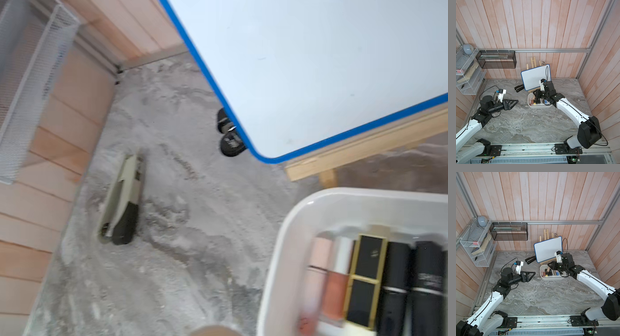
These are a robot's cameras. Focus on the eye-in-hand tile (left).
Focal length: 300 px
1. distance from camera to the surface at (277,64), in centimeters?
23.3 centimeters.
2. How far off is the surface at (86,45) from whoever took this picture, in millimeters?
689 millimeters.
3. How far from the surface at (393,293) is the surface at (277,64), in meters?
0.192 meters.
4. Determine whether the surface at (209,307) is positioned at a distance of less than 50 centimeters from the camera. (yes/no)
Yes.
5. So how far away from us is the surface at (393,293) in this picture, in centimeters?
23.4 centimeters.
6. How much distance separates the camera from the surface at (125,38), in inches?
27.1 inches.
